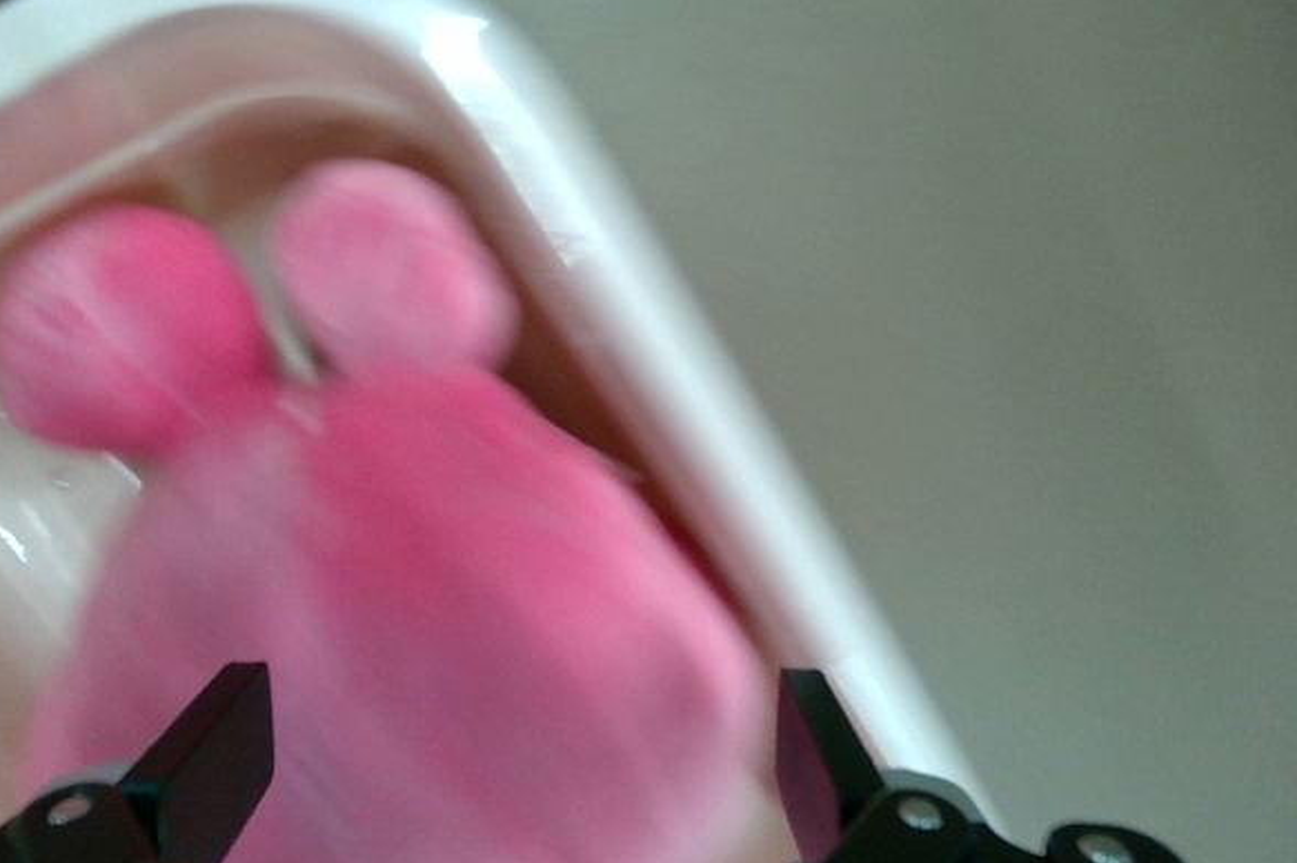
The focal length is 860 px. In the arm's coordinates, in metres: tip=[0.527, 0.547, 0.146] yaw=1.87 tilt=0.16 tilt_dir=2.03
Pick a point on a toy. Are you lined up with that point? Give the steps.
Toy: pixel (519, 697)
Going straight down, the gripper lands at: (521, 633)
Gap right in the picture ≈ -0.001 m
Gap up in the picture ≈ -0.014 m
Picture right, in the arm's axes = (cos(yaw), sin(yaw)) = (cos(1.87), sin(1.87)) = (-0.295, 0.956)
Picture up, in the arm's axes = (-sin(yaw), cos(yaw)) = (-0.956, -0.295)
Move = gap right * picture right + gap up * picture up = -0.001 * (-0.295, 0.956) + (-0.014) * (-0.956, -0.295) = (0.014, 0.003) m
Goal = tip + move = (0.527, 0.547) + (0.014, 0.003) = (0.541, 0.550) m
Distance to move = sqrt(0.014^2 + 0.003^2) = 0.014 m
Lined up (within 0.02 m)? 0.014 < 0.02, so yes
